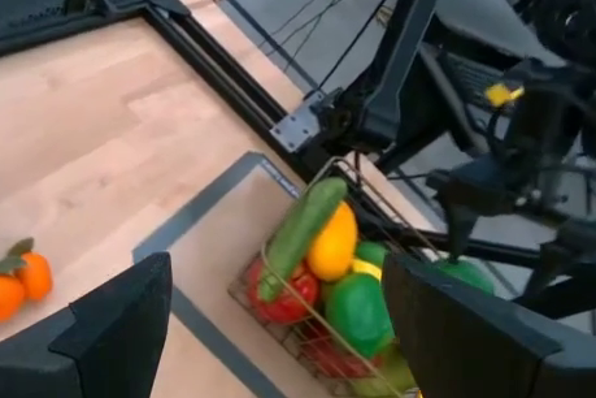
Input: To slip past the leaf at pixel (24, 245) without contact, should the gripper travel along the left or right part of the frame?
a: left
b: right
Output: b
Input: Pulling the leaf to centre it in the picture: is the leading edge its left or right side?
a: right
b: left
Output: a
